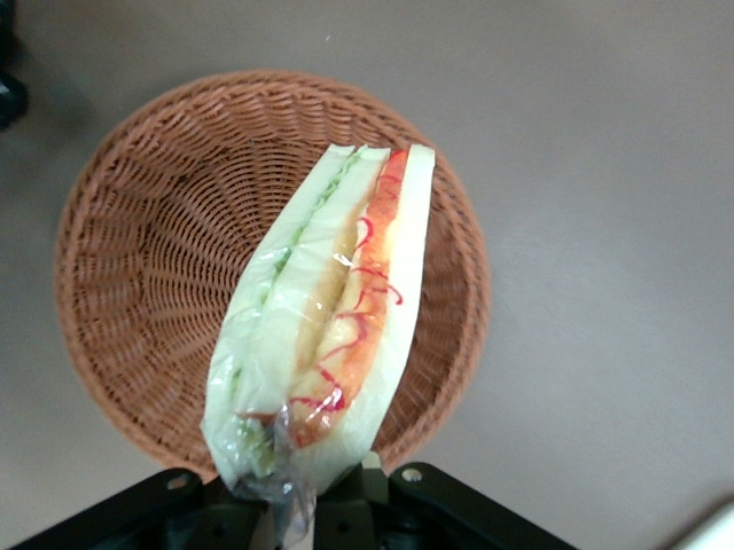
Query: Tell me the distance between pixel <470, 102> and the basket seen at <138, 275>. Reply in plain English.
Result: Around 28.4cm, point to point.
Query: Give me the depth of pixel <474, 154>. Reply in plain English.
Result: 33.5cm or so.
